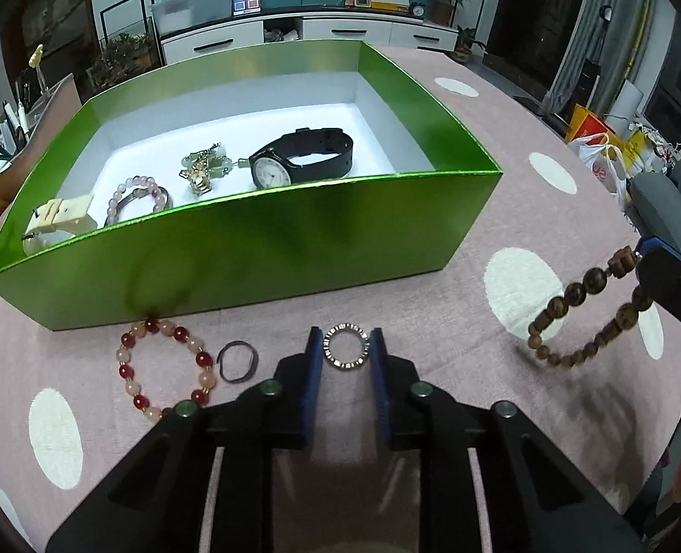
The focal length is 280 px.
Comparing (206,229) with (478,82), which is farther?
(478,82)

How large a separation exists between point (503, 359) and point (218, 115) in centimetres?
30.3

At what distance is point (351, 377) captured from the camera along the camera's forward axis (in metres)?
0.123

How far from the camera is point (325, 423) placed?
0.111 meters

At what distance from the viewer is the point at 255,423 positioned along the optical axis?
0.066 meters

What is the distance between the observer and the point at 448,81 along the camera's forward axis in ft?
1.074

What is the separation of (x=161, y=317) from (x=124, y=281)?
0.136 feet

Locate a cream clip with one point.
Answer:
[59, 217]

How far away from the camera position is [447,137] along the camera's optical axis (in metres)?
0.118

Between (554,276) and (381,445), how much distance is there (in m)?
0.163

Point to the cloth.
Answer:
[585, 313]

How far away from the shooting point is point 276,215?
8.5 cm

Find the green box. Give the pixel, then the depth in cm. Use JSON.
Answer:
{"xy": [254, 249], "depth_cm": 9.8}

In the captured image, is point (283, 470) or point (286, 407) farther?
point (283, 470)

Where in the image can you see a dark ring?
(236, 344)

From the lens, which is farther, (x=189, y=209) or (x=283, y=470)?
(x=283, y=470)

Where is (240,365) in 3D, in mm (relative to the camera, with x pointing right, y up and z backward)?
(-47, -43, -122)

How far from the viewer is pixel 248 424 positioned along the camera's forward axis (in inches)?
2.56

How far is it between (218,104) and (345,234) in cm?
21.5

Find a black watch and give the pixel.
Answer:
(300, 159)

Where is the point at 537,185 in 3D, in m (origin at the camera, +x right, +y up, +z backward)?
(0.190, 0.086, -0.210)

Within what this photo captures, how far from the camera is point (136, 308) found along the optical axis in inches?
4.47

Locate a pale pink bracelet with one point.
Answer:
(136,195)
